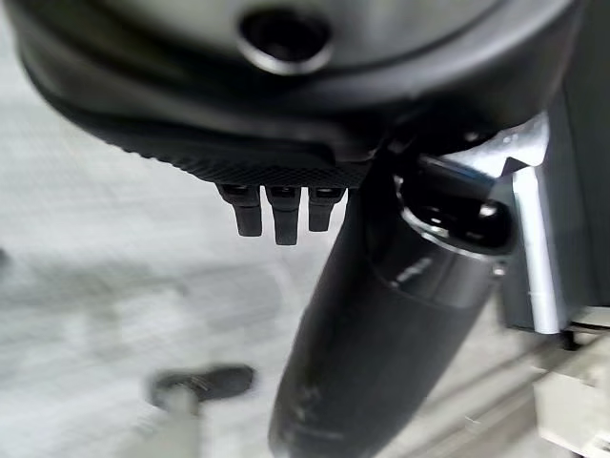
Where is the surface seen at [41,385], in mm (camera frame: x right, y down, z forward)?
(-424, 220, 437)

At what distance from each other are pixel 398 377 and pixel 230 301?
529 millimetres

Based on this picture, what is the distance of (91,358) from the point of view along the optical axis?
466 millimetres

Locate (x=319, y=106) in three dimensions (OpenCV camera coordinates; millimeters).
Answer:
(0, -24, 51)

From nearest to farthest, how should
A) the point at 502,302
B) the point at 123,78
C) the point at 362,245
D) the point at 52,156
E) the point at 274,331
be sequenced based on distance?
the point at 123,78
the point at 362,245
the point at 52,156
the point at 274,331
the point at 502,302

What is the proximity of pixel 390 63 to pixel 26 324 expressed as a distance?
0.615 meters

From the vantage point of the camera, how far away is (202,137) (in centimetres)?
6.0

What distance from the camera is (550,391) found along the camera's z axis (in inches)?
37.99

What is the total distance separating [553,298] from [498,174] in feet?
3.253

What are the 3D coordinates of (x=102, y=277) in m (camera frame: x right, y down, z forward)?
(-0.355, 0.060, 0.476)

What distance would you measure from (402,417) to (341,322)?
0.115ft

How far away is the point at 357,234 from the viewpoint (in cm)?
7.3

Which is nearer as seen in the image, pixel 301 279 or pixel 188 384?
pixel 188 384

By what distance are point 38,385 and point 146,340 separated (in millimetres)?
153

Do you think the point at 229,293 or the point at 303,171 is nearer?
the point at 303,171

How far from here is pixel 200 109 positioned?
0.054 metres

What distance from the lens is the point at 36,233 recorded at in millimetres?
443

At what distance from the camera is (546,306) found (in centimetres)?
79.2

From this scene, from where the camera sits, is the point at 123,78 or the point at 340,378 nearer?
the point at 123,78

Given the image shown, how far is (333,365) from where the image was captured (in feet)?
0.278

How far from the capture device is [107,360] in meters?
0.475

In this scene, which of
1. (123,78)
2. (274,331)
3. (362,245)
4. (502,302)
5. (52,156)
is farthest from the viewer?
(502,302)

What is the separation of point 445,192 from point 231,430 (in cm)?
64.8
